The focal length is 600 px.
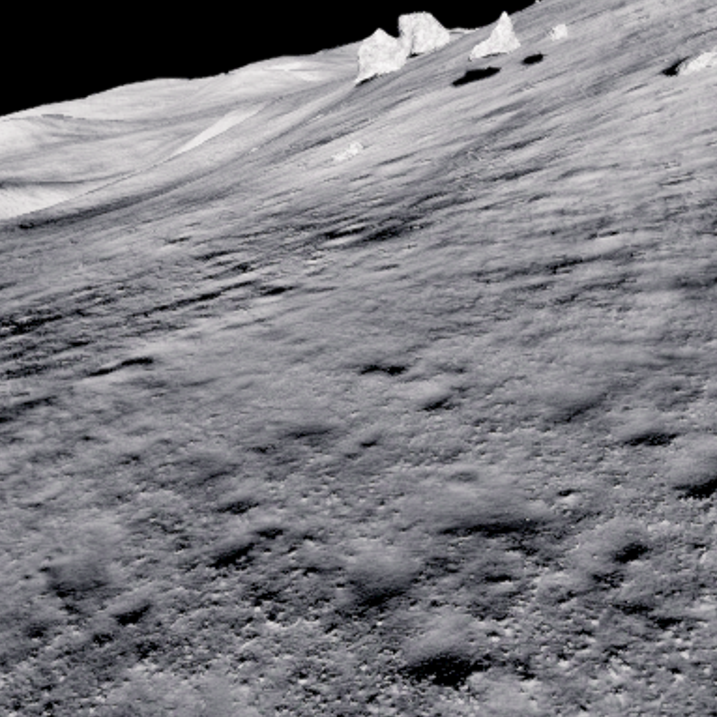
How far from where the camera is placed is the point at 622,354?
10.2 metres

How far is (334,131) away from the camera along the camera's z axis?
4260 centimetres

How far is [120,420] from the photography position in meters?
13.0

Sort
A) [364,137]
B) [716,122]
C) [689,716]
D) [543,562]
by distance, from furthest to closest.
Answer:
[364,137] > [716,122] > [543,562] > [689,716]

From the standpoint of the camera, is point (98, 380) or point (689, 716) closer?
point (689, 716)

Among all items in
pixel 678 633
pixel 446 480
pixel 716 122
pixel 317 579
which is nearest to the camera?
pixel 678 633

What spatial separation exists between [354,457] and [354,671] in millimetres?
3615

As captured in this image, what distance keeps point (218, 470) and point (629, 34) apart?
35269 millimetres

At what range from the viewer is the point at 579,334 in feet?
36.6

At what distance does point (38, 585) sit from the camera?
877 centimetres

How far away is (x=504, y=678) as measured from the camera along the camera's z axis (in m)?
5.94

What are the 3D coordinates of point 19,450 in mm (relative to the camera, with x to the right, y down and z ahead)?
(-7395, 1942, 12947)

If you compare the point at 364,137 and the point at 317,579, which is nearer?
the point at 317,579

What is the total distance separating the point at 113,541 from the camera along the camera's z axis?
9.25 m

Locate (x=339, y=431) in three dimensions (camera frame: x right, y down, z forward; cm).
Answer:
(-35, 118, 1045)

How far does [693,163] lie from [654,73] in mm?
11095

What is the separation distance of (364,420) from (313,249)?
1168cm

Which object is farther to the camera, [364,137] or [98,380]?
[364,137]

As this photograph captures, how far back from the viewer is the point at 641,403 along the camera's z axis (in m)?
8.96

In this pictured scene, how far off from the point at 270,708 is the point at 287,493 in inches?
131

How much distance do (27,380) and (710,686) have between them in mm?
16936

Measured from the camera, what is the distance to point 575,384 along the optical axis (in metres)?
9.81

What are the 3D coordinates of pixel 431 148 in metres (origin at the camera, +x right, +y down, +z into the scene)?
(3.53, -10.34, 28.52)
